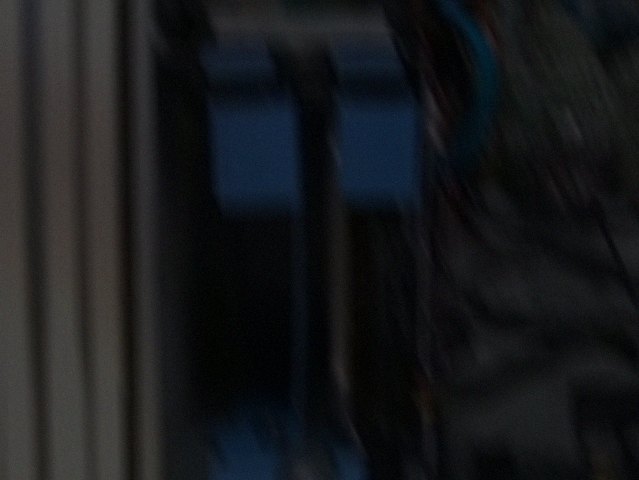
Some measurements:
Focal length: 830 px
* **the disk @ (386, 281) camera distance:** 216mm.
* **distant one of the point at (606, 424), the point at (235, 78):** The point at (606, 424).
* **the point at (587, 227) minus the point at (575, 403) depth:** 80mm.
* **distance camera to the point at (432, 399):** 211mm.
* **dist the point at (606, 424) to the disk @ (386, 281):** 106mm.
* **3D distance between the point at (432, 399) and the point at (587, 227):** 173mm.
